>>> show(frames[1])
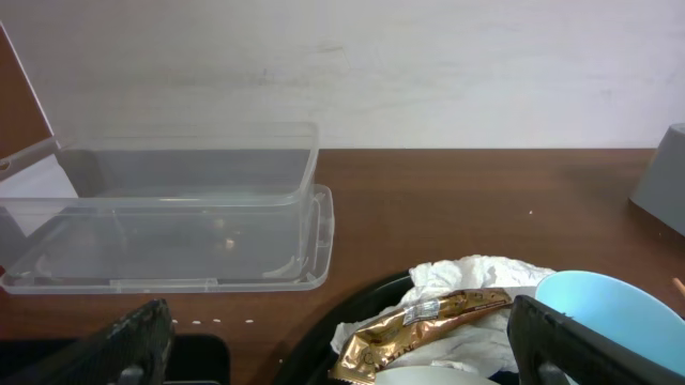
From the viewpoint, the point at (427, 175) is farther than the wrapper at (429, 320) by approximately 27 centimetres.
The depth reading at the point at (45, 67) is 57 centimetres.
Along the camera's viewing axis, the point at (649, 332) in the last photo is 20 centimetres out.
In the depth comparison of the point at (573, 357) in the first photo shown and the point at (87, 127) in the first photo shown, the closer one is the point at (573, 357) in the first photo shown.
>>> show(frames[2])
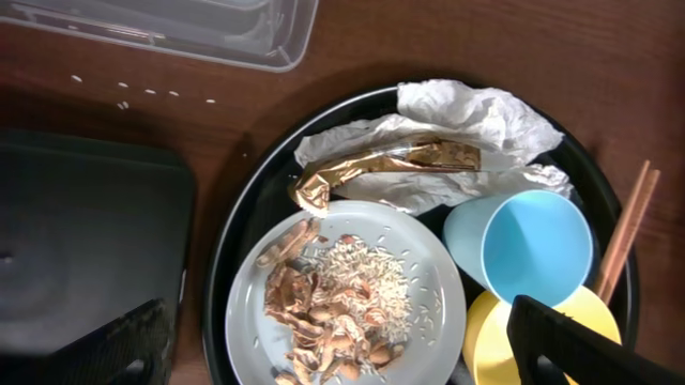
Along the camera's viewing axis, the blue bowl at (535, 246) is 26 centimetres out.
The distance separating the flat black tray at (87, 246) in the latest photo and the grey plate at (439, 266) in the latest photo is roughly 28 centimetres.
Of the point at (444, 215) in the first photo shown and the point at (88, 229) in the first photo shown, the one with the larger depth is the point at (444, 215) in the first photo shown.
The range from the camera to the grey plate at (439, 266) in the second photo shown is 29 centimetres.
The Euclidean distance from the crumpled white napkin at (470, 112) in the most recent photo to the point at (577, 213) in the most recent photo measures 11 centimetres.
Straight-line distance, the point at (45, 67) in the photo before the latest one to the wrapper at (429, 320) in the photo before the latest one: 70 centimetres.
